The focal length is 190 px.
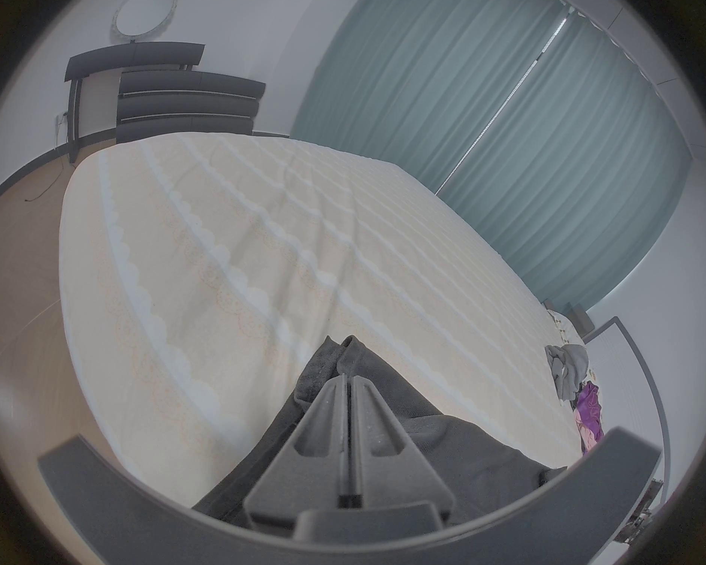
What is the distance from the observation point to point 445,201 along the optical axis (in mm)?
1329

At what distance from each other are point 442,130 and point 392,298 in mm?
1551

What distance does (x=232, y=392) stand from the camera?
0.10 meters

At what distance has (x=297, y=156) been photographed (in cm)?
41.3

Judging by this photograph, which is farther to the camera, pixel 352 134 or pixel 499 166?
pixel 352 134

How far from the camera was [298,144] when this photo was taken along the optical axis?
0.48 meters

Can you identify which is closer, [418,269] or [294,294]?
[294,294]

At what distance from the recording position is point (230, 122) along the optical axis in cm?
120.4

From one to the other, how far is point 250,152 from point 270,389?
42.1 centimetres

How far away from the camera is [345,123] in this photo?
1.44m

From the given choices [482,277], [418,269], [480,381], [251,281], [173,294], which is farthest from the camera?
[482,277]

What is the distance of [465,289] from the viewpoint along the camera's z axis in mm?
384

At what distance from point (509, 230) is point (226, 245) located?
5.482 ft

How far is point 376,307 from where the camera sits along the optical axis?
22.2cm

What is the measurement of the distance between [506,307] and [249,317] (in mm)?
632

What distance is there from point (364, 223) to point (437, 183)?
131.4 centimetres

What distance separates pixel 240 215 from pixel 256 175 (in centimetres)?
12.5

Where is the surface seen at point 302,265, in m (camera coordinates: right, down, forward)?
(-0.054, -0.018, 0.203)

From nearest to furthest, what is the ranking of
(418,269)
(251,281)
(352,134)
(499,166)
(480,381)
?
(251,281) < (480,381) < (418,269) < (499,166) < (352,134)

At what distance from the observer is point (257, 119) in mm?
1413

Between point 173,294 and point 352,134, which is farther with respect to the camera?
point 352,134

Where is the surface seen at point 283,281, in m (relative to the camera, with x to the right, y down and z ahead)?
(-0.066, -0.001, 0.180)

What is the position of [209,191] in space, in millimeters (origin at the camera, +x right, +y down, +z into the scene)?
(-185, -118, 201)
